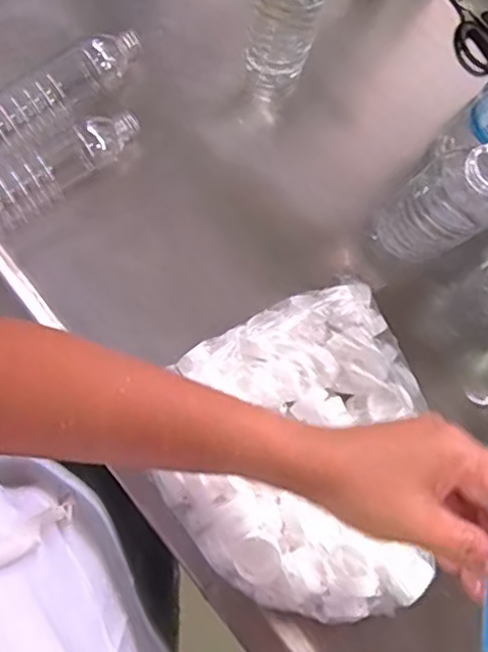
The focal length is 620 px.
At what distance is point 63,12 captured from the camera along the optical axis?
1.786 ft

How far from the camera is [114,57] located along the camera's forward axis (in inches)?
20.60

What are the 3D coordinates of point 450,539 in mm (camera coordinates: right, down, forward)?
(100, 101, 346)

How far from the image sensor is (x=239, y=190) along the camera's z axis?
0.549 m

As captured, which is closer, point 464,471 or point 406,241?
point 464,471

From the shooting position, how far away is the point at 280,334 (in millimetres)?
491

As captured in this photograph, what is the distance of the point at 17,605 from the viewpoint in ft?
0.908

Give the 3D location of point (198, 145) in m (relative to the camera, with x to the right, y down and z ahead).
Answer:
(-0.041, -0.167, 0.553)

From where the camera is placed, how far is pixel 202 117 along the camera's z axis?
556 millimetres

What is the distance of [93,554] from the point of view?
396mm

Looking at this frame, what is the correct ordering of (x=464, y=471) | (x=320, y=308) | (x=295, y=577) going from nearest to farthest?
(x=464, y=471), (x=295, y=577), (x=320, y=308)

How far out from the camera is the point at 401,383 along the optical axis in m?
0.504

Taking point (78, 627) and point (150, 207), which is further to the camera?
point (150, 207)

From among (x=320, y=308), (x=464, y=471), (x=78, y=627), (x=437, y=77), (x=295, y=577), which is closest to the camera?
(x=78, y=627)

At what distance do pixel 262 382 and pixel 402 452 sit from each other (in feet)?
0.476

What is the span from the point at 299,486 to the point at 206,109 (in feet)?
1.162

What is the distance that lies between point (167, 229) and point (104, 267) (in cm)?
6.4

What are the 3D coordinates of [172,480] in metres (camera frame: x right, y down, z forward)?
(-0.052, 0.103, 0.456)

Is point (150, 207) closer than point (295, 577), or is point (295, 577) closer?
point (295, 577)

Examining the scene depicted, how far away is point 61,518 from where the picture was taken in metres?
0.358

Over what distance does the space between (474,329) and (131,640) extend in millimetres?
373

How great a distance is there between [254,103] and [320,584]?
38.9 centimetres

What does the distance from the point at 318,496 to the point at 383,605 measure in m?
0.164
